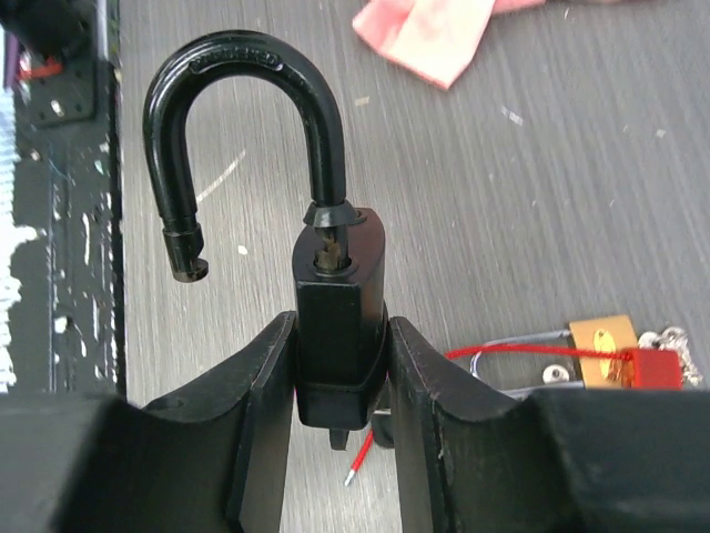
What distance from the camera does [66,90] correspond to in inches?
17.34

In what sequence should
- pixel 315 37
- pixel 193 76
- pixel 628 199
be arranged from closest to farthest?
pixel 193 76
pixel 628 199
pixel 315 37

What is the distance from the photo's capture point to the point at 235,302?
0.386m

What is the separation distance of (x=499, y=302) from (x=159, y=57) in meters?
0.415

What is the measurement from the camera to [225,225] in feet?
1.317

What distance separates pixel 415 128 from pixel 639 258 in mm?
219

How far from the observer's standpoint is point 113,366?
0.388 metres

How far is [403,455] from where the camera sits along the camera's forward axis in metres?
0.109

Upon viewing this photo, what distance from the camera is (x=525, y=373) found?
0.347 m

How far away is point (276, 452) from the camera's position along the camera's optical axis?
0.106 m

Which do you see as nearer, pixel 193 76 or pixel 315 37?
pixel 193 76

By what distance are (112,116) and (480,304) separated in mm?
404

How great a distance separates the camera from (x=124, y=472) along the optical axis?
0.138 feet

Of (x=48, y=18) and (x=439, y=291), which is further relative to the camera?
(x=48, y=18)

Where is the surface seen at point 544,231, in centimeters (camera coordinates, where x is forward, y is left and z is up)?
(36.7, -16.5, 3.4)

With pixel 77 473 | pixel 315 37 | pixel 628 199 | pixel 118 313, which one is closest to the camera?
pixel 77 473

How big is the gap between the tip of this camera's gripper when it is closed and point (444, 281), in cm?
23.4

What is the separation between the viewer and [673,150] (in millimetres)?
368

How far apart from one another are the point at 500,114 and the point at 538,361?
218 millimetres

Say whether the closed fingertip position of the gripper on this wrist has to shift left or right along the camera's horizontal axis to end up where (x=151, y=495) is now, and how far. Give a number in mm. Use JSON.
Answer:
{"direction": "left", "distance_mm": 20}

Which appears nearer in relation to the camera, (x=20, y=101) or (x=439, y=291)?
(x=439, y=291)

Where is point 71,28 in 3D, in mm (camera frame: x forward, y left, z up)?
(435, 280, 245)

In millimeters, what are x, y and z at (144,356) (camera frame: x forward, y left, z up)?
(386, 182, -76)

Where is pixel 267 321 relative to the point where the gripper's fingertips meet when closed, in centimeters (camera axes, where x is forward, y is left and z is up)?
(23.0, 6.8, -2.6)

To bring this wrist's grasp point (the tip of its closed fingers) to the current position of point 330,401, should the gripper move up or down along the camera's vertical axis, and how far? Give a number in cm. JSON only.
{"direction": "down", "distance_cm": 1.8}

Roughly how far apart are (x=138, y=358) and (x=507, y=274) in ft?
1.083
